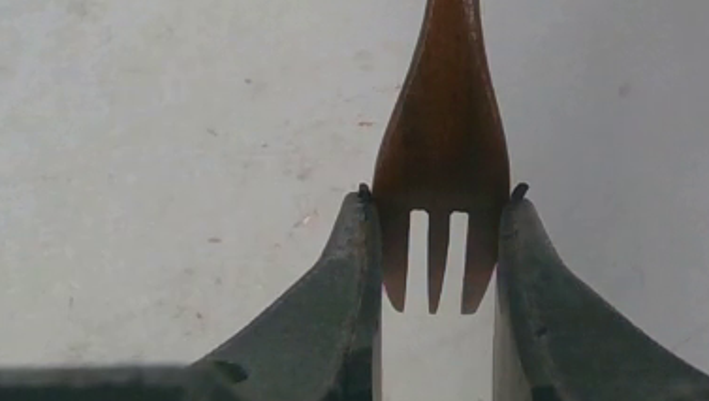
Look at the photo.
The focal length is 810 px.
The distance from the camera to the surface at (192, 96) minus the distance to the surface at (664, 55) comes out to -0.040 meters.
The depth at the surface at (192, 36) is 0.260 meters.
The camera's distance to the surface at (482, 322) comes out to 0.308 meters.
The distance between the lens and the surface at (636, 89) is 0.304 meters.
